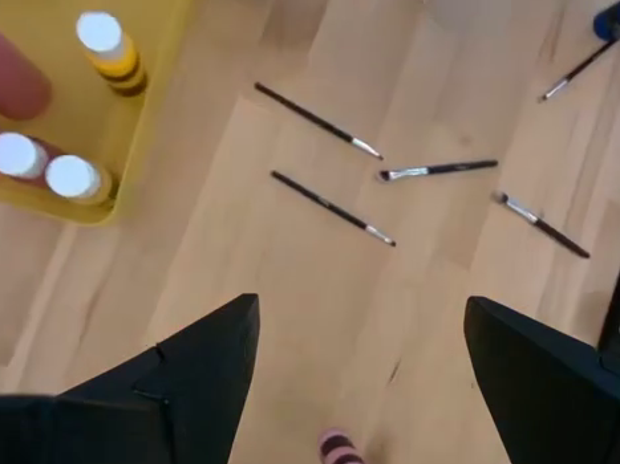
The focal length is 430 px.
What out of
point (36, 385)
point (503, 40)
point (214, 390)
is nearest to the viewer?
point (214, 390)

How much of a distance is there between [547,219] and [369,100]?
23.8cm

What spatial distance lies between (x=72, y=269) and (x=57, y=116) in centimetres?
13.2

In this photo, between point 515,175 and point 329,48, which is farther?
point 515,175

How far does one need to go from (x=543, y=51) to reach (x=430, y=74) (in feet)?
0.47

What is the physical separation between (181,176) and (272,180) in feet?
0.27

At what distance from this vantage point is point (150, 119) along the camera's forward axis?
36.8cm

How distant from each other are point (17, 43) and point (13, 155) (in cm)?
15.5

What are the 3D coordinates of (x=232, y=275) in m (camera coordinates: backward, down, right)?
(-0.399, 0.040, -0.071)

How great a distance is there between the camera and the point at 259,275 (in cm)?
40.4

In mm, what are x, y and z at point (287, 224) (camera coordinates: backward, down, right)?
(-409, -7, -21)

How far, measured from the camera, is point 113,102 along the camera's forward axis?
14.97 inches

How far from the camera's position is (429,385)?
43.6 cm

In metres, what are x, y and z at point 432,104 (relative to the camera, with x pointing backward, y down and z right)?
(-0.441, -0.132, 0.126)

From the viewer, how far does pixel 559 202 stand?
18.49 inches

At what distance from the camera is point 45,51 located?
1.215 feet

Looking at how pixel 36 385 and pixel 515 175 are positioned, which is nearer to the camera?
pixel 36 385

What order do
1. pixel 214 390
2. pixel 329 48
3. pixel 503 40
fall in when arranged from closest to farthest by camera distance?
1. pixel 214 390
2. pixel 329 48
3. pixel 503 40

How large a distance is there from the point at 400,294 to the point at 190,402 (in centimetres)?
38.3

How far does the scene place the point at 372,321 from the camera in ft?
1.39

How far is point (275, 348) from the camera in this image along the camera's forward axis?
1.330 feet

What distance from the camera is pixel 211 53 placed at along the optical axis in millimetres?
398

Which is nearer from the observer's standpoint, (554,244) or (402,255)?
(402,255)
